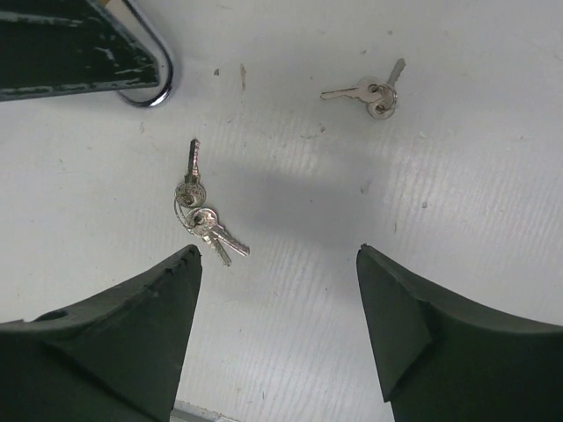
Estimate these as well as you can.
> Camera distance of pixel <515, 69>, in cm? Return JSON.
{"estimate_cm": 18.0}
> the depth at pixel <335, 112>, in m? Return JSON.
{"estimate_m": 0.198}
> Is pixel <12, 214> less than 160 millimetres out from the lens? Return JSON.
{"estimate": false}
